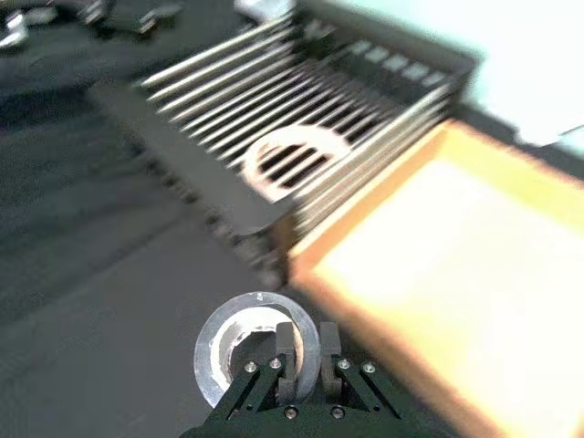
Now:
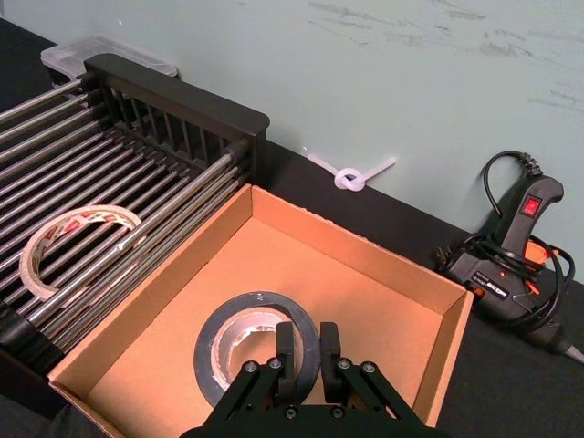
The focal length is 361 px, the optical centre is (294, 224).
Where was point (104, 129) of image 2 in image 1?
[296, 63]
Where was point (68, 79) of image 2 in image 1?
[264, 18]
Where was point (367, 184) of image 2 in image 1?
[553, 141]
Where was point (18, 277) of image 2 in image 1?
[241, 176]
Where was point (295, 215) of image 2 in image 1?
[489, 156]
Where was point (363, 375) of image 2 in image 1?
on the gripper
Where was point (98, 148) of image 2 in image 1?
[291, 80]
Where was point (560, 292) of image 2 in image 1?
out of view
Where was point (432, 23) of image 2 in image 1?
out of view
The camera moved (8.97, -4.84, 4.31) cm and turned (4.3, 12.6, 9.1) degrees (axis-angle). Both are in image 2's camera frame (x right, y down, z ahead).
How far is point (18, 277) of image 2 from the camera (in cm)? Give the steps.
Same point in image 1: (241, 176)
Lens distortion: small
Without the rotation = (241, 176) rotated by (-4.3, -12.6, -9.1) degrees = (151, 217)
Shift in x = 151 - 18 = 133 px
Pixels from centre = 151 - 294 = -143 px
Depth = (focal length · move right - pixels from centre · move ahead) / shift = (361 · 8.97 - (-143) · 4.31) / 133 = (3238.17 - (-616.33)) / 133 = 3854.5 / 133 = 29.0 cm
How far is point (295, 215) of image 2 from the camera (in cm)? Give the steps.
Same point in image 1: (489, 156)
Lens distortion: small
Without the rotation = (489, 156) rotated by (-4.3, -12.6, -9.1) degrees = (385, 167)
Shift in x = 385 - 295 = 90 px
Pixels from centre = 385 - 294 = 91 px
Depth = (focal length · move right - pixels from centre · move ahead) / shift = (361 · 8.97 - 91 · 4.31) / 90 = (3238.17 - 392.21) / 90 = 2845.96 / 90 = 31.6 cm
